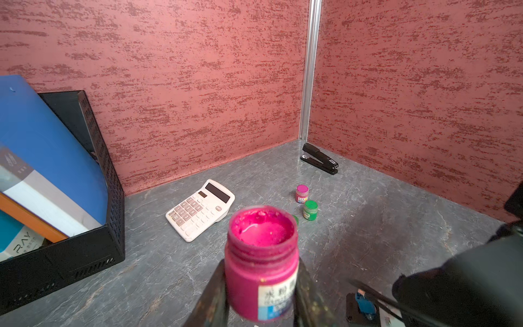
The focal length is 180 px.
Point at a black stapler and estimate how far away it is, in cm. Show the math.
Position in the image: (325, 164)
Endpoints: (304, 151), (337, 167)
Size in pixels = √((337 - 304)² + (167 - 151)²) = 37 px
True size ≈ 13.2 cm
Distance = focal length × true size / size in pixels = 180 × 13.2 / 37 = 64.2 cm
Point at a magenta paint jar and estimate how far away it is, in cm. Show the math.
Position in the image: (262, 257)
Endpoints: (225, 263), (298, 263)
Size in pixels = 298 - 225 = 73 px
True size ≈ 2.8 cm
Distance = focal length × true size / size in pixels = 180 × 2.8 / 73 = 6.9 cm
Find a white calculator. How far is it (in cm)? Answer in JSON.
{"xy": [204, 208], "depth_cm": 45.9}
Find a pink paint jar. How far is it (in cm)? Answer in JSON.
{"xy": [302, 190], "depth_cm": 50.0}
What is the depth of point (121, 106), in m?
0.490
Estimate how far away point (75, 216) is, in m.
0.312
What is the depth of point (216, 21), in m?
0.551
